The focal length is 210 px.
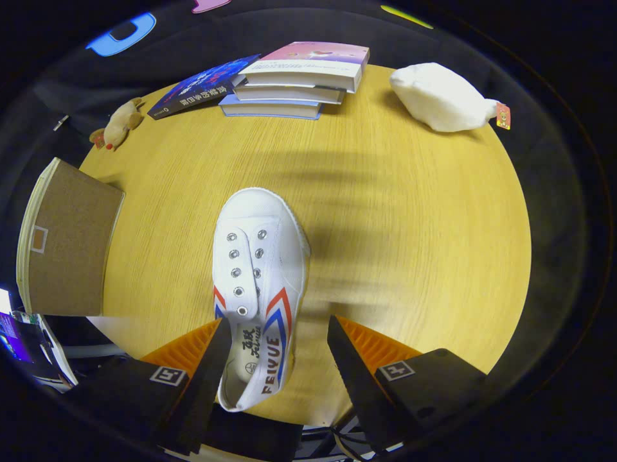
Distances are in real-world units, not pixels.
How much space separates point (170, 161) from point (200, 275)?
24.1cm

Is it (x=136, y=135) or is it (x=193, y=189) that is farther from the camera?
(x=136, y=135)

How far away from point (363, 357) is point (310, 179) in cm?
21.7

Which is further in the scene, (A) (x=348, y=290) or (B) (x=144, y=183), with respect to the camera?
(B) (x=144, y=183)

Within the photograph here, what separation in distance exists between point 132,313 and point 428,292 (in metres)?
0.414

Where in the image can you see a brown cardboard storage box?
[68,247]

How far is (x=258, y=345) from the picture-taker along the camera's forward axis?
147 mm

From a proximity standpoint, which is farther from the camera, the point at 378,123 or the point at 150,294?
the point at 378,123

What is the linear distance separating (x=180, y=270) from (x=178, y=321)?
0.080m

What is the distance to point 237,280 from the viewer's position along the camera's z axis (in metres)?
0.171

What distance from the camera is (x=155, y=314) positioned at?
216 mm

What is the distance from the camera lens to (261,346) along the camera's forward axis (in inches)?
5.76

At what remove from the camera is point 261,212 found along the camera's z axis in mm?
196

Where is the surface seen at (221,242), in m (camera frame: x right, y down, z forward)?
(-0.083, 0.013, 0.188)

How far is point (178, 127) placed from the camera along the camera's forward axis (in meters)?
0.321

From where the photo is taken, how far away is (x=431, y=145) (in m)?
0.251

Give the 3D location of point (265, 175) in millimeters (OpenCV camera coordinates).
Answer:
(-53, -82, 255)

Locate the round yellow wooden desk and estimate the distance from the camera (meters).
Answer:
(409, 244), 0.215 meters

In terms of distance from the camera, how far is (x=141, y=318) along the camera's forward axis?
0.706 feet

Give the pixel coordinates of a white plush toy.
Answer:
(441, 96)
